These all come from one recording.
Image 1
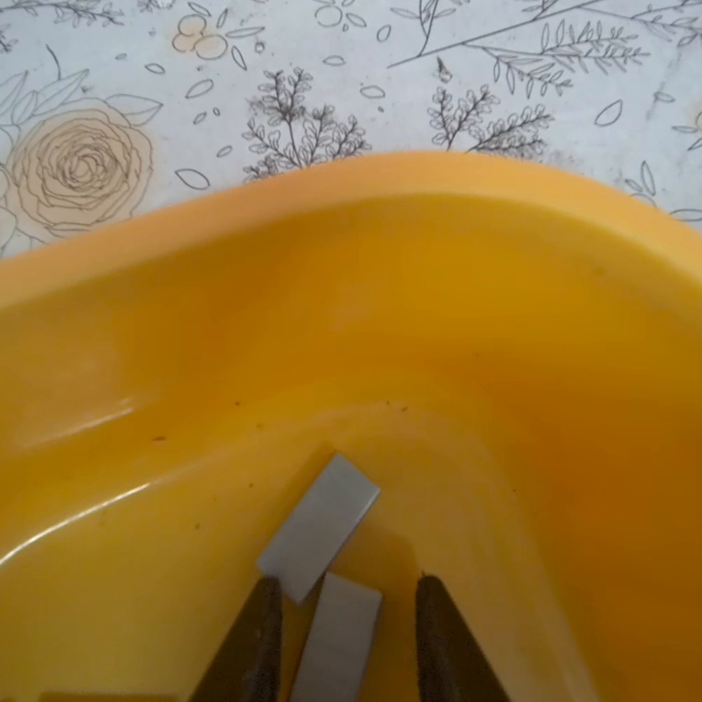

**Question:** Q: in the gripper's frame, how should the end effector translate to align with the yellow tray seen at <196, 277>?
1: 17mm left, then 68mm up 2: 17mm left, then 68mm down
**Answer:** 1

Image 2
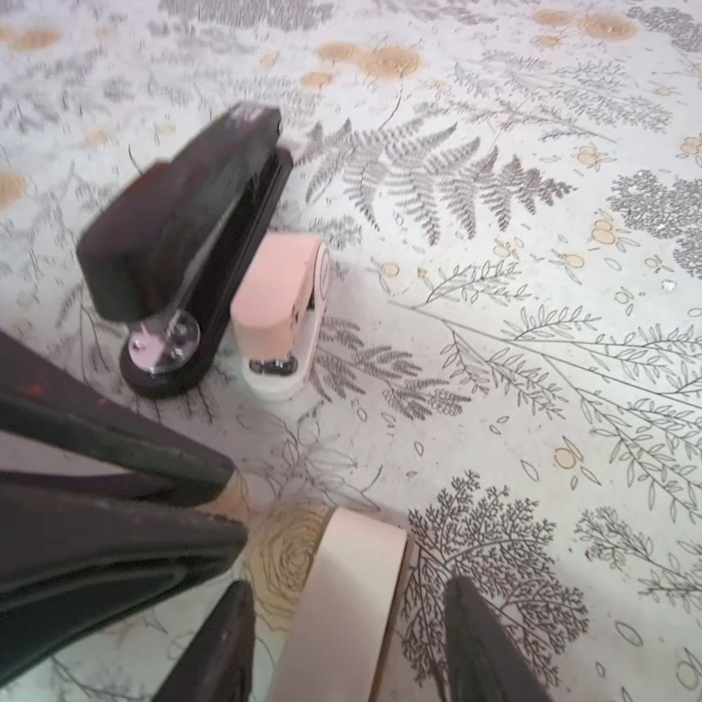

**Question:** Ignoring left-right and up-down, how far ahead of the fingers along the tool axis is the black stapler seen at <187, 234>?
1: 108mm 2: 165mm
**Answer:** 1

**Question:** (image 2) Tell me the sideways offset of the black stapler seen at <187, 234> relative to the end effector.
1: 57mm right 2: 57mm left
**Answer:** 2

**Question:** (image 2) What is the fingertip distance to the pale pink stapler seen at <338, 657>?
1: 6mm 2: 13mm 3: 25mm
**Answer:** 3

